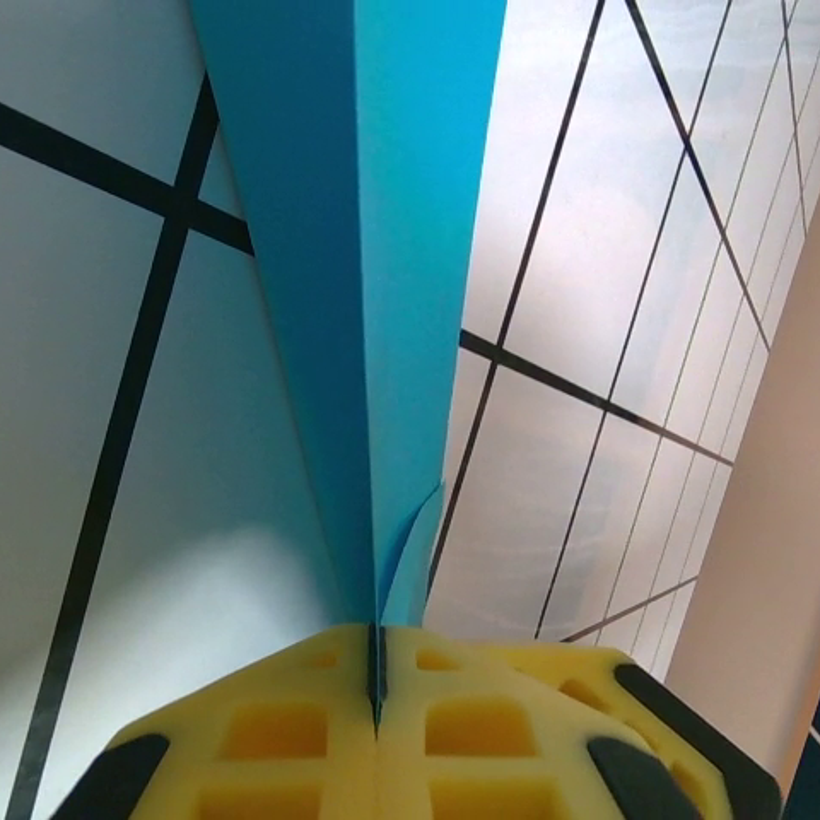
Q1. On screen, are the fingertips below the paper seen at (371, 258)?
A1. Yes.

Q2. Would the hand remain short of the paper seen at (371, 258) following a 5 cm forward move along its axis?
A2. No.

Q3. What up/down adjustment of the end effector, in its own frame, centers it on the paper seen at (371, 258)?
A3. Up: 4.8 cm.

